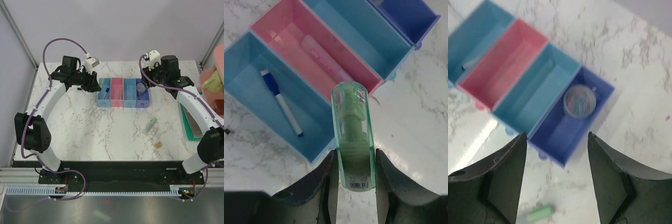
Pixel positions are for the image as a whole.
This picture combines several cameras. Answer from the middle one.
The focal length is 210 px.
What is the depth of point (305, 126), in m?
0.326
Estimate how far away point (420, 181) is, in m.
0.381
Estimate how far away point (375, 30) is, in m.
0.330
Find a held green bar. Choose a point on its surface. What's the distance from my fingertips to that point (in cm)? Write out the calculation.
Where the fingertips would meet: at (357, 154), depth: about 14.9 cm
Held green bar: at (352, 122), depth: about 12.9 cm
Ahead = object depth - fingertip depth = 12.9 - 14.9 = -2.0 cm
Right of the fingertips: about -0.3 cm
Down from the fingertips: about -2.3 cm
Total distance = sqrt(ahead^2 + right^2 + down^2) = sqrt((-2.0)^2 + (-0.3)^2 + (-2.3)^2) = 3.1 cm
